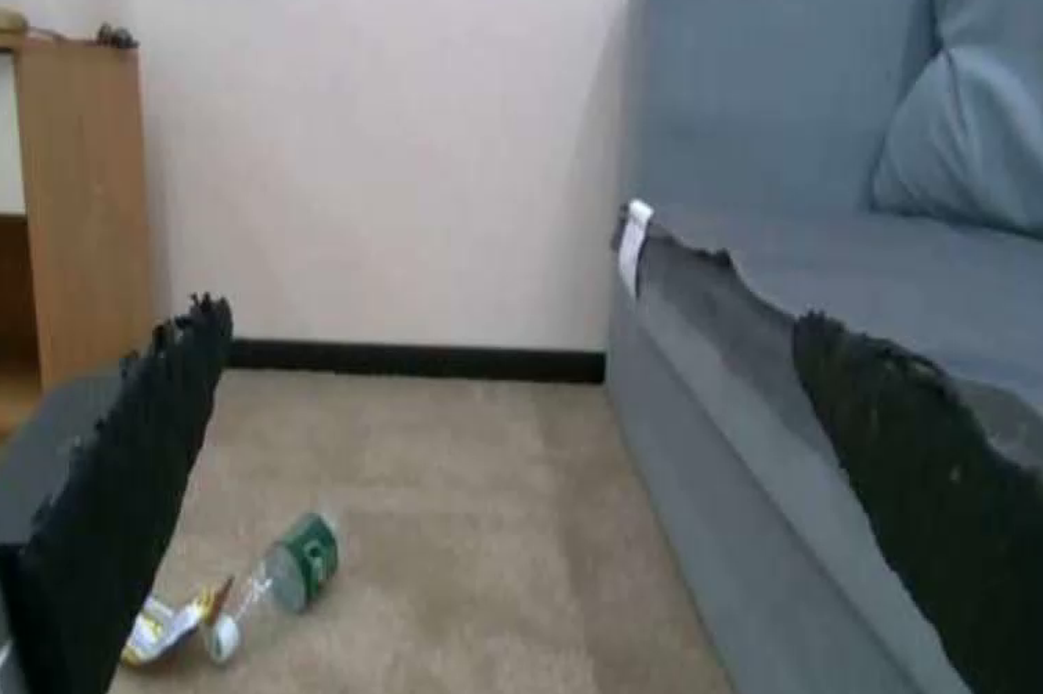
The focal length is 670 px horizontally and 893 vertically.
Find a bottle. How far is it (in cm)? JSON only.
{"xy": [300, 561], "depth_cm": 70.8}
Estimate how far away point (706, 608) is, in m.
0.709
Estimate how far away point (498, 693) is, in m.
0.648
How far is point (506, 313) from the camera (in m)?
1.287
